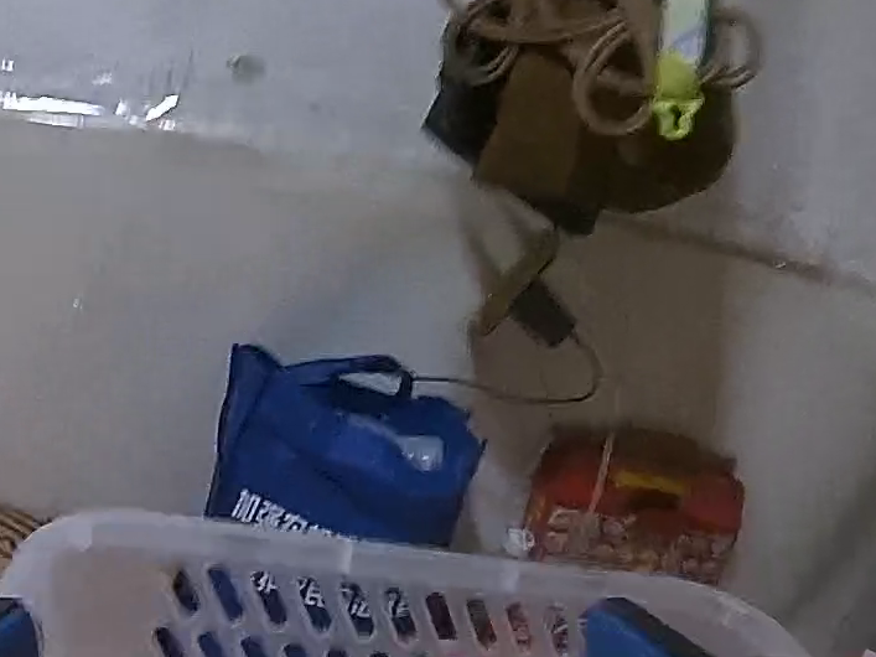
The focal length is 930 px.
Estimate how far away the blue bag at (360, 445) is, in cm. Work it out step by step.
Physical size ≈ 26.0 cm
Edges: (218, 428), (478, 460)
Size in the image = √((478 − 218)² + (460 − 428)²) = 262 px
Depth = focal length × physical size ÷ size in the image = 930 × 26.0 ÷ 262 = 92.3 cm
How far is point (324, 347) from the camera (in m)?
0.968
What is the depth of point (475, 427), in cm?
100.6
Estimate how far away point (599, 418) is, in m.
1.013
